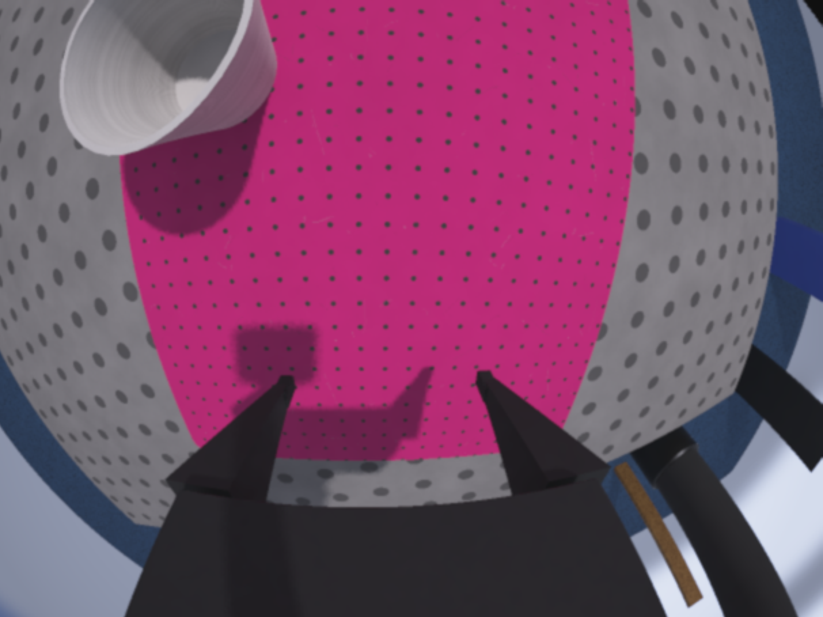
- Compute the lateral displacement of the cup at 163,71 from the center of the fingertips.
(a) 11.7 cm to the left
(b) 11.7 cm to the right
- (a)
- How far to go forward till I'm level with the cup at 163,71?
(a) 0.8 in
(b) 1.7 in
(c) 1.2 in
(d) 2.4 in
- (c)
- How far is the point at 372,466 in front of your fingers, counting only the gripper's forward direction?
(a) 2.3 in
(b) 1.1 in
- (a)
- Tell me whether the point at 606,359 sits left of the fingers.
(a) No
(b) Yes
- (a)
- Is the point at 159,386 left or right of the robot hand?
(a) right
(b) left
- (b)
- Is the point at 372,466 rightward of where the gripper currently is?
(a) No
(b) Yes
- (a)
